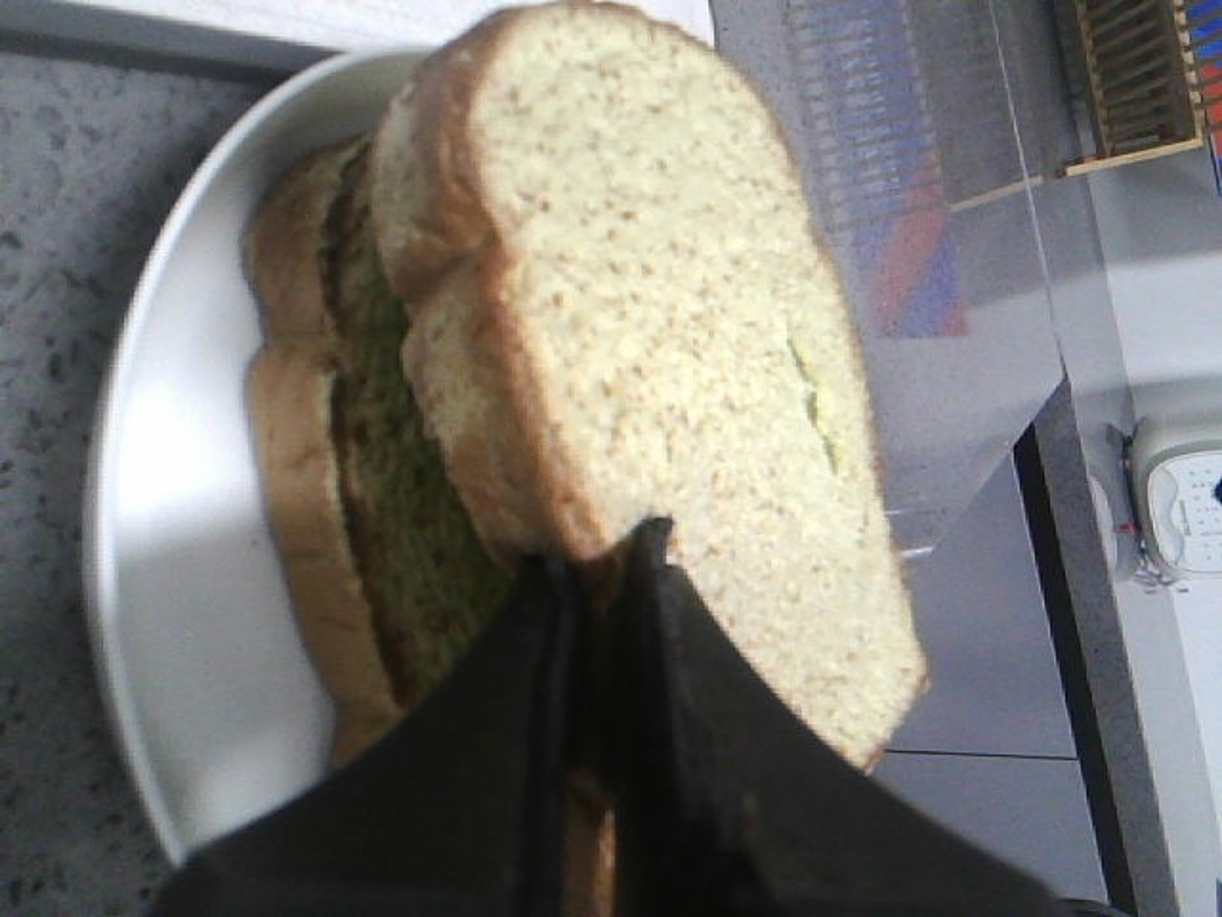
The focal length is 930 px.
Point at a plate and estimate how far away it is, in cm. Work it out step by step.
Pixel: (218, 705)
Edges: (174, 860), (281, 86)
Apparent size = sqrt((281 - 174)^2 + (860 - 86)^2) = 781 px
True size: about 10.5 cm
Depth = focal length * true size / apparent size = 930 * 10.5 / 781 = 12.5 cm
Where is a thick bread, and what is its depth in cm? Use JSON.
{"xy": [631, 348], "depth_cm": 13.4}
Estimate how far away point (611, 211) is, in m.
0.137
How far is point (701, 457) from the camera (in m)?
0.145
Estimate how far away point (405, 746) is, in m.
0.075
